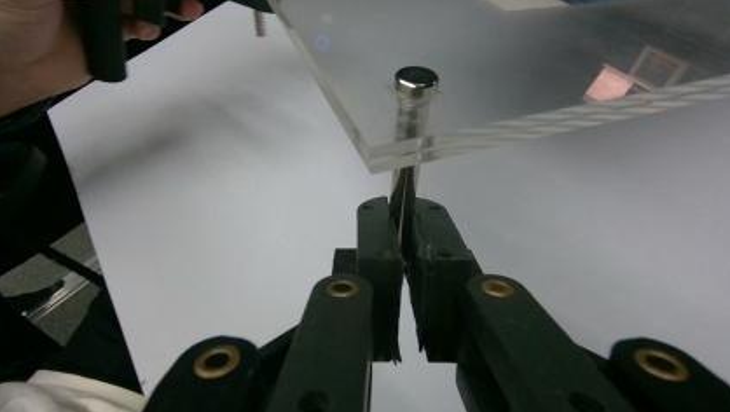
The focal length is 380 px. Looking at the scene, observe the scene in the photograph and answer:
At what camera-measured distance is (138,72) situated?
43.8 cm

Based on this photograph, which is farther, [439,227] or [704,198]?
[704,198]

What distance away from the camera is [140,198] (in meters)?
0.273

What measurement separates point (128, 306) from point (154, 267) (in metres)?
0.024

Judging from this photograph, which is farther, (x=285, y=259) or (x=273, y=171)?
(x=273, y=171)

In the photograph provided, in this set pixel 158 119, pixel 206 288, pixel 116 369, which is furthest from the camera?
pixel 158 119

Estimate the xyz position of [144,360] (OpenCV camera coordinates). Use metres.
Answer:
(-0.108, 0.075, 0.184)

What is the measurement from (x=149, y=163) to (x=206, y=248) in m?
0.128

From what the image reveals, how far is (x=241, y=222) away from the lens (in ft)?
0.740

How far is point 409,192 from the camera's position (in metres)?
0.089

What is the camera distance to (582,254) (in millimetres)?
155

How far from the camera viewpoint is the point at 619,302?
0.139 m

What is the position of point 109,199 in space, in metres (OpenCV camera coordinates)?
(-0.193, -0.005, 0.285)

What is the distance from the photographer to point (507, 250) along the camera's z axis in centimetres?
16.5

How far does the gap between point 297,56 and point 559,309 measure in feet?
0.984

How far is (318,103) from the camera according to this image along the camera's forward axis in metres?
0.283

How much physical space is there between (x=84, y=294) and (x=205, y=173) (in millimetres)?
1436

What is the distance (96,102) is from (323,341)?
487 mm

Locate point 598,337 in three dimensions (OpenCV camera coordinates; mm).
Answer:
(83, 47, 134)

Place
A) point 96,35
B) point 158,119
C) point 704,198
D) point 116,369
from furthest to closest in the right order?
point 158,119 → point 116,369 → point 96,35 → point 704,198

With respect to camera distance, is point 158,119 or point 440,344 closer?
point 440,344

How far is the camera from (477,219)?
0.180 meters

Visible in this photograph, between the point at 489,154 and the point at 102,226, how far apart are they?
26.3cm
